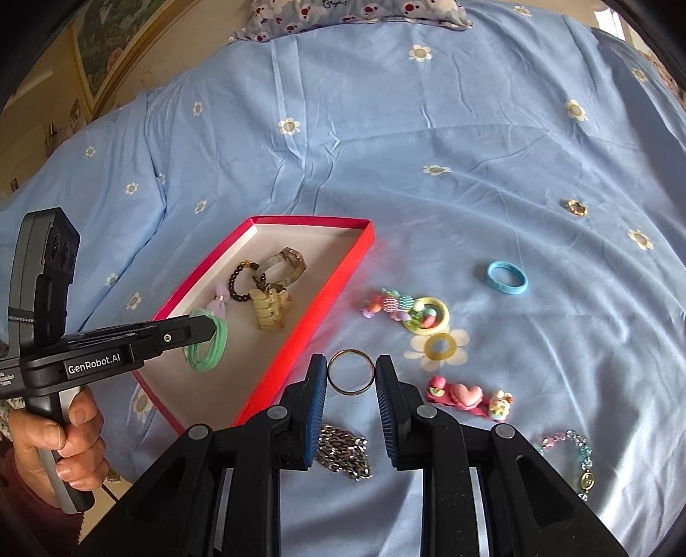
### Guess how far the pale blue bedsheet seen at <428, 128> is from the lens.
It's about 0.401 meters away.

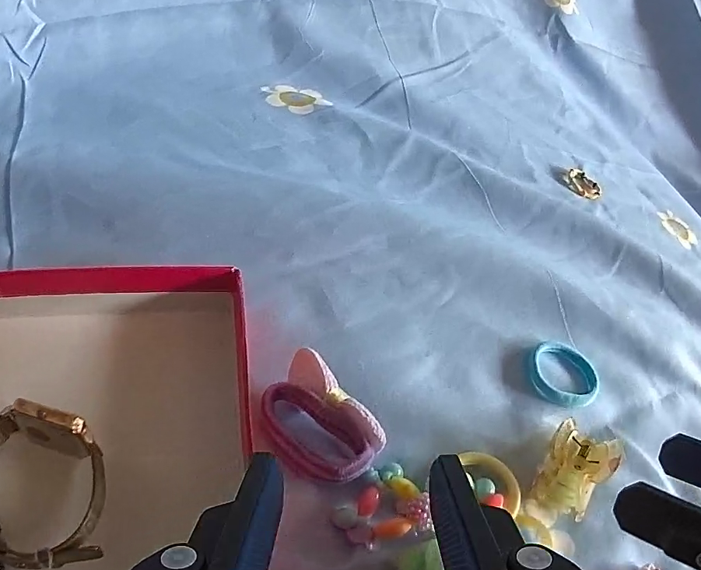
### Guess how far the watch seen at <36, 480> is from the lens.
It's about 0.142 meters away.

